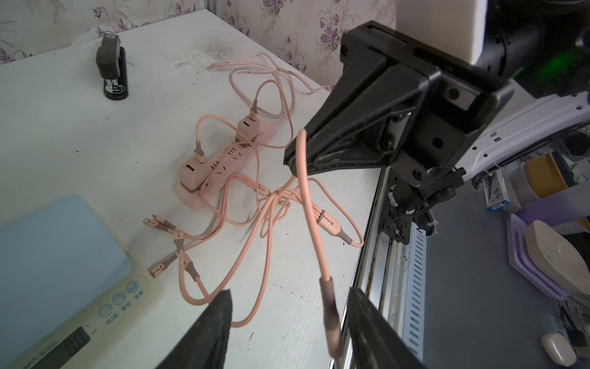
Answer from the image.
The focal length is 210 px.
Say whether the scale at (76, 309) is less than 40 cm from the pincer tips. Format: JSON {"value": true}
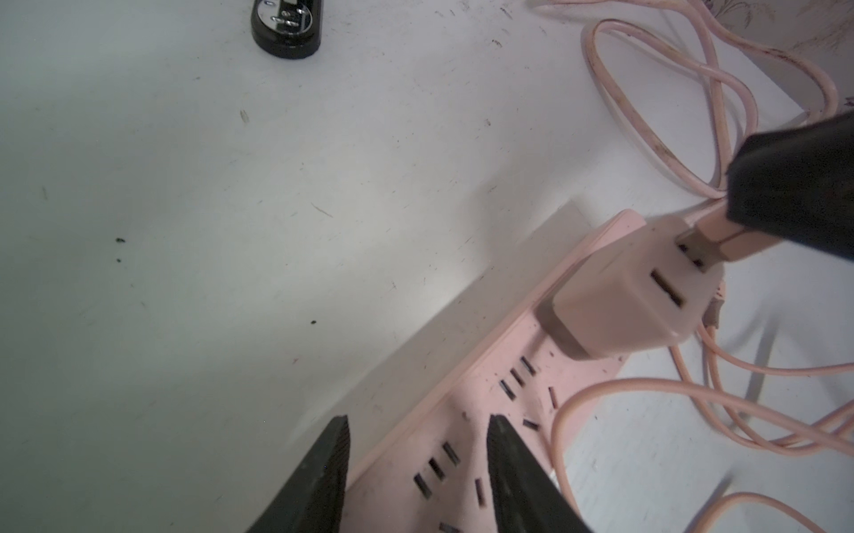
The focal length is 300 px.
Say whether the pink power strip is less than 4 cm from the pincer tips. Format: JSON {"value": true}
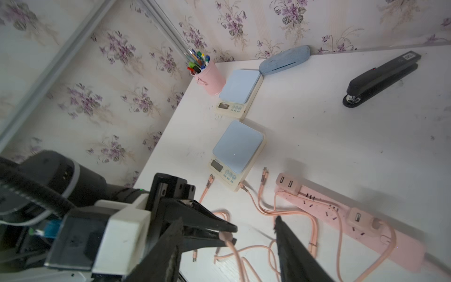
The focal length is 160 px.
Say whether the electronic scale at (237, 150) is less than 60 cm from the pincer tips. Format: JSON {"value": true}
